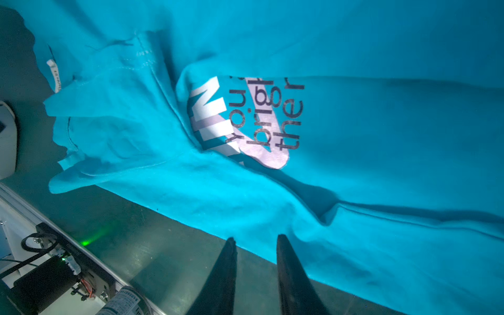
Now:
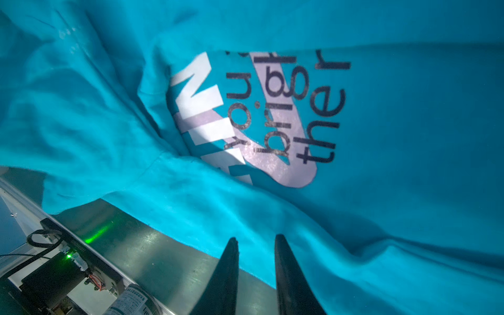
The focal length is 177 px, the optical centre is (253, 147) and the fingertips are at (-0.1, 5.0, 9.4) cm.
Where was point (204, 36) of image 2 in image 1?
[219, 66]
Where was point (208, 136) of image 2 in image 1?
[214, 133]
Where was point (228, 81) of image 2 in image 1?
[230, 95]
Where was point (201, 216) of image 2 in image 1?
[211, 195]
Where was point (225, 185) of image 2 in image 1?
[234, 171]
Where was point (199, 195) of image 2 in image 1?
[213, 178]
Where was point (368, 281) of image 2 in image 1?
[327, 239]
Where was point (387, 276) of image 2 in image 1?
[339, 233]
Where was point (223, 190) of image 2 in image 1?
[233, 174]
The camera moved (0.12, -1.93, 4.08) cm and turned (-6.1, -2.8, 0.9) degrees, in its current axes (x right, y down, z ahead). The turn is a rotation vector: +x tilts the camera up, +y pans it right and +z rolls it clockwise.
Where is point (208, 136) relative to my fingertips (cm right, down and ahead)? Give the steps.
Same point in image 1: (214, 133)
Lens distortion: small
Without the rotation = (214, 133) rotated by (6.1, 2.8, -0.9) degrees = (222, 115)
Parallax in y = 115 - 136 = -21 px
Pixels from centre = 115 - 147 = -32 px
Depth = (focal length × move down - pixels from centre × move ahead) / parallax = (177 × (-1.93) - (-32) × 4.08) / (-21) = (-341.61 - (-130.56)) / (-21) = -211.05 / (-21) = 10.1 cm
Right of the camera = (x - centre x) × depth / focal length = (208 - 253) × 10.1 / 177 = -2.6 cm
Down from the camera = (y - centre y) × depth / focal length = (136 - 147) × 10.1 / 177 = -0.6 cm
Offset = (right, down, depth) - fingertips = (-2.6, -0.6, 10.1) - (-0.1, 5.0, 9.4) = (-2.5, -5.6, 0.7) cm
Would the fingertips close on that exact spot? no
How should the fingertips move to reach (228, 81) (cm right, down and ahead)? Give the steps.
Same point in image 1: (230, 95)
Lens distortion: small
Without the rotation = (230, 95) rotated by (6.1, 2.8, -0.9) degrees = (237, 74)
Parallax in x = 237 - 228 = 9 px, too small to triangulate
Depth by eye ≈ 8.6 cm
Right of the camera ≈ -1.2 cm
Down from the camera ≈ -3.0 cm
Offset = (right, down, depth) - fingertips = (-1.2, -3.0, 8.6) - (-0.1, 5.0, 9.4) = (-1.1, -8.0, -0.8) cm
Would the fingertips close on that exact spot? no
